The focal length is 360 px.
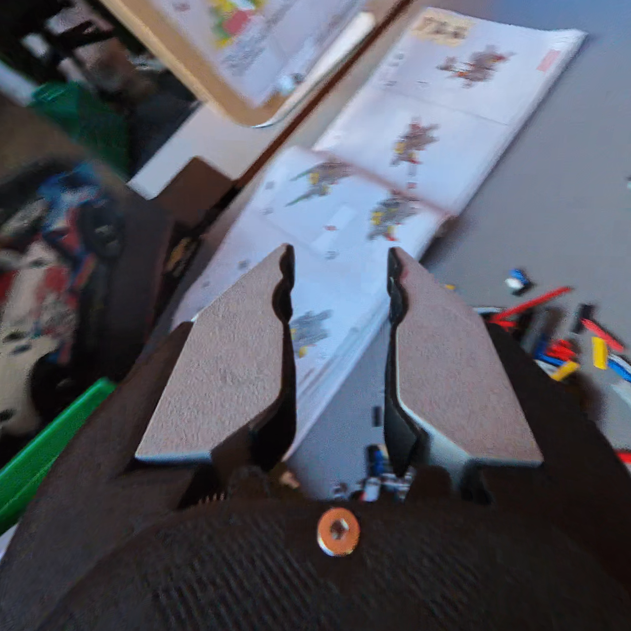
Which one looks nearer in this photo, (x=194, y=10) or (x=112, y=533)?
(x=112, y=533)

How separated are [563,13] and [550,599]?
1.788 feet

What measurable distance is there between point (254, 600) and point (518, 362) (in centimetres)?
6.7

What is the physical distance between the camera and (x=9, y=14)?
3.506 ft

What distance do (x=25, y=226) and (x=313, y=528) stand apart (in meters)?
0.338

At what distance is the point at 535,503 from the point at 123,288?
397 mm

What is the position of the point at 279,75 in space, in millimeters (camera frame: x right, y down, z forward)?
(-37, -255, 358)

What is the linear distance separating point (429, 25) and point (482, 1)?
2.77 inches

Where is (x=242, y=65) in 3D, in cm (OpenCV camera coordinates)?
(-7.2, -25.4, 34.3)

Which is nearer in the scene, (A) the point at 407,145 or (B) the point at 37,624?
(B) the point at 37,624

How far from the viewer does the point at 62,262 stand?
32.0 cm

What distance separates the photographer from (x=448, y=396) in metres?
0.074

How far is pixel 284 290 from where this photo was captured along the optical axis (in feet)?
0.354

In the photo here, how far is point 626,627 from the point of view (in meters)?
0.043

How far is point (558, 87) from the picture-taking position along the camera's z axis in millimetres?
330

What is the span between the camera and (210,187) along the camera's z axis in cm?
46.1

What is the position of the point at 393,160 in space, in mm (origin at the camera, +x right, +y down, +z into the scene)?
(87, -171, 369)

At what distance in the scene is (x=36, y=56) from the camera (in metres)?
1.543

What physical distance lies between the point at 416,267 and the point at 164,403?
81mm

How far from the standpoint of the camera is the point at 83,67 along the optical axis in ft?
6.298
